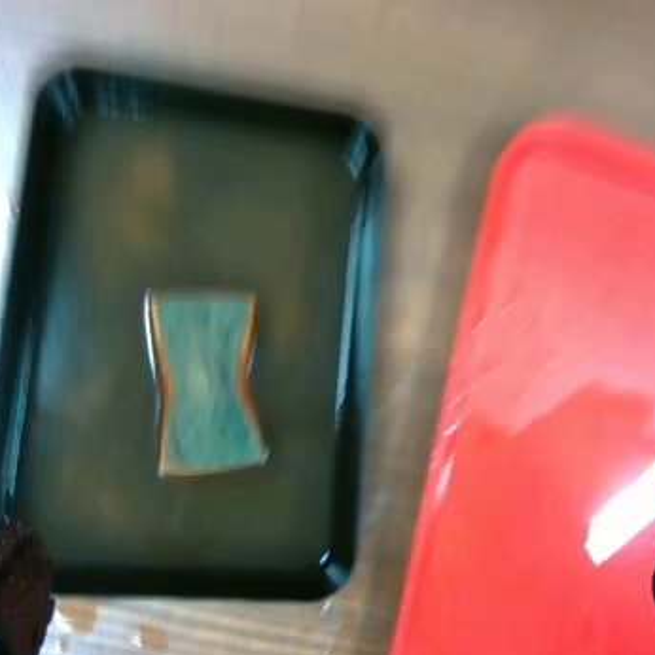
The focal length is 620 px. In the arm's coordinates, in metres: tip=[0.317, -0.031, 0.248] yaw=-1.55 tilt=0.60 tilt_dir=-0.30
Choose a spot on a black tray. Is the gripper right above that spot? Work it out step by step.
Black tray: pixel (201, 190)
Spot straight below the gripper: (258, 453)
Offset right in the image: about -0.034 m
Offset up in the image: about 0.147 m
Image right, in the arm's axes = (cos(yaw), sin(yaw)) = (cos(-1.55), sin(-1.55)) = (0.021, -1.000)
Image up, in the arm's axes = (-sin(yaw), cos(yaw)) = (1.000, 0.021)
Move = offset right * image right + offset up * image up = -0.034 * (0.021, -1.000) + 0.147 * (1.000, 0.021) = (0.146, 0.037) m
New position = tip + move = (0.317, -0.031) + (0.146, 0.037) = (0.463, 0.006) m
Length of the move = sqrt(0.146^2 + 0.037^2) = 0.151 m
Lined up (within 0.02 m)? 0.151 >= 0.02, so no
